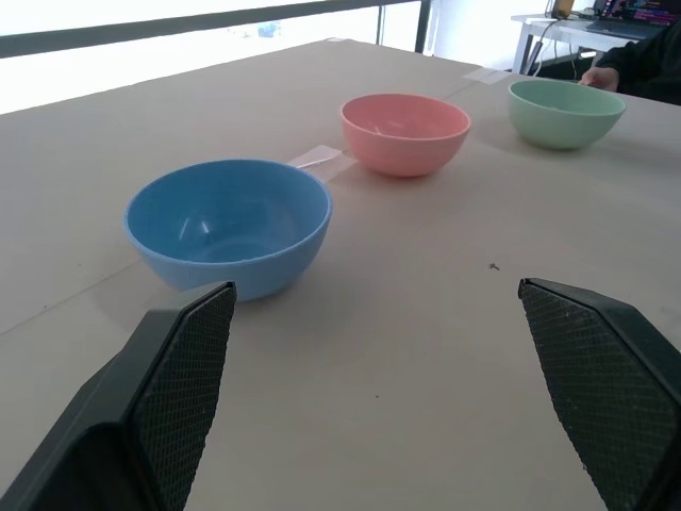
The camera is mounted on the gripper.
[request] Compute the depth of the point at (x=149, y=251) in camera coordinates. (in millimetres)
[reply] 233 mm
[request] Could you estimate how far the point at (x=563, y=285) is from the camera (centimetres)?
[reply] 8.9 cm
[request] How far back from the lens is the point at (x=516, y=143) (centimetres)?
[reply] 53.0 cm
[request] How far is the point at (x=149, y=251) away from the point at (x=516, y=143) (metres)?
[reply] 0.466 m
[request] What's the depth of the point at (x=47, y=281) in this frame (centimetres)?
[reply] 30.5 cm
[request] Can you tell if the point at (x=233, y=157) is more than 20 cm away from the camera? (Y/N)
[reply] Y
